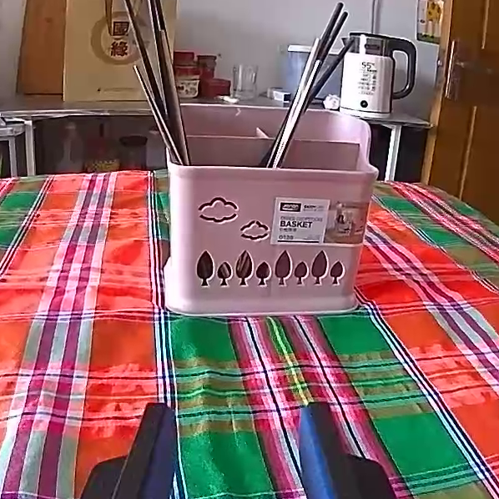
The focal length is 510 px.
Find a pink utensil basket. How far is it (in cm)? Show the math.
Pixel: (259, 240)
Opposite edges: (170, 208), (366, 216)
Size in pixels = √((366 - 170)² + (216 - 208)²) = 196 px
Physical size ≈ 14.0 cm
Depth = focal length × physical size / size in pixels = 510 × 14.0 / 196 = 36.4 cm
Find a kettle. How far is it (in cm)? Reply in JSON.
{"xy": [370, 68], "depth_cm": 128.8}
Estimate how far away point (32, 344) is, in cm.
31.5
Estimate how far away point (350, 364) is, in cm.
32.9
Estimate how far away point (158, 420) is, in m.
0.12
